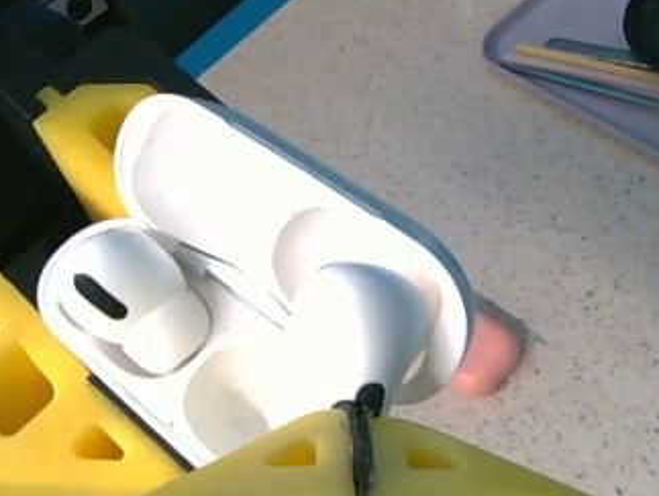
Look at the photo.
> Tell me how far into the scene the point at (119, 325) sits, measured from the camera.
approximately 10.7cm
> Find the distance between the point at (119, 325) and the point at (313, 243).
approximately 2.8cm
> Which is more close to camera, the point at (529, 292) or the point at (388, 223)?
the point at (388, 223)
> How big is the depth gap between the point at (580, 464) and the point at (313, 243)?
approximately 29.6cm
